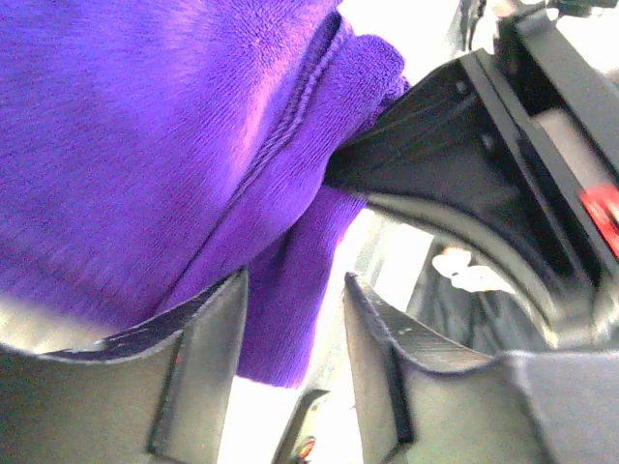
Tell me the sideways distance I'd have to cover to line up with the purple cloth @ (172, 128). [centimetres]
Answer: My estimate is 3.4 centimetres left.
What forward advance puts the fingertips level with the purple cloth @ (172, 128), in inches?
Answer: Close to 0.5 inches.
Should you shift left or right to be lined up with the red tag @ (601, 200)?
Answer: Right, as far as I can tell.
